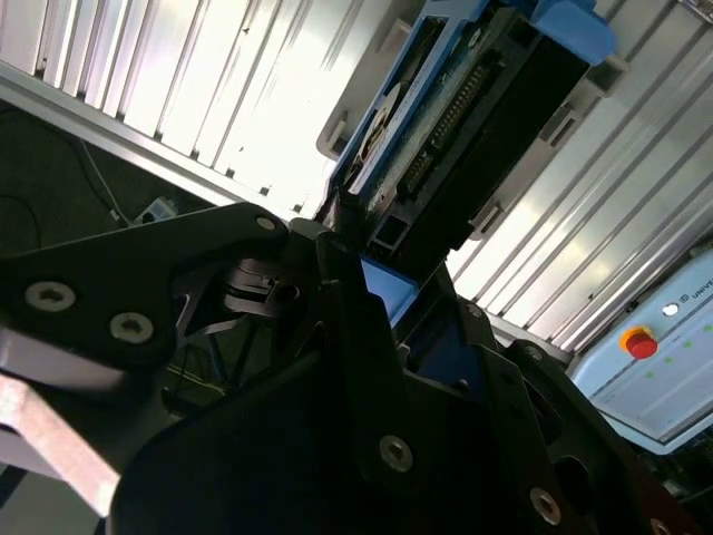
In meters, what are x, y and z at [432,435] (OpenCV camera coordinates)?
(0.014, 0.030, 0.078)

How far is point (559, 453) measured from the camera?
0.09m

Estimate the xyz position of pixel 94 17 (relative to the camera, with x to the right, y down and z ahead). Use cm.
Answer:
(-23.8, -22.7, 39.9)

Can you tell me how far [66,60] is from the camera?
0.42 metres

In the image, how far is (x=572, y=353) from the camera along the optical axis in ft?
1.89

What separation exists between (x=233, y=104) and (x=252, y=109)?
19 mm

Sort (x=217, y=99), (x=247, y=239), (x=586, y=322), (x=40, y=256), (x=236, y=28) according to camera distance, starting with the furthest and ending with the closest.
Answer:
(x=586, y=322)
(x=217, y=99)
(x=236, y=28)
(x=247, y=239)
(x=40, y=256)

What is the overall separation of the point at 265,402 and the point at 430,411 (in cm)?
3.1

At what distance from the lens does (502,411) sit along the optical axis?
83 mm

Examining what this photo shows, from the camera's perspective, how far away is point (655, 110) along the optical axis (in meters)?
0.43

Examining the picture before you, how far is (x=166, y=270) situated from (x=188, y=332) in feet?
0.07

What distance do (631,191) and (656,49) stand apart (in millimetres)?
137

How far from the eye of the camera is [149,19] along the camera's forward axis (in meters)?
0.40

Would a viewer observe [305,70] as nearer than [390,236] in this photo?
No

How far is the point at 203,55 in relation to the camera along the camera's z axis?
0.41 meters

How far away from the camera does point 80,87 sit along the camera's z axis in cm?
43.2

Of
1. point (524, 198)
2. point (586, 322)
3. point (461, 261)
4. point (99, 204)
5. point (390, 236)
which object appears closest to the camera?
point (390, 236)

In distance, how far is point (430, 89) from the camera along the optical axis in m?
0.13

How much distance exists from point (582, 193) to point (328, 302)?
45.9cm

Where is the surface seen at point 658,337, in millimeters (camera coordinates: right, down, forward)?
(355, 83, 509)

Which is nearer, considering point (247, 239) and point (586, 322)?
point (247, 239)

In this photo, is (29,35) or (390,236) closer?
(390,236)

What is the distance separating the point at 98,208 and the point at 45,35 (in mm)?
1095
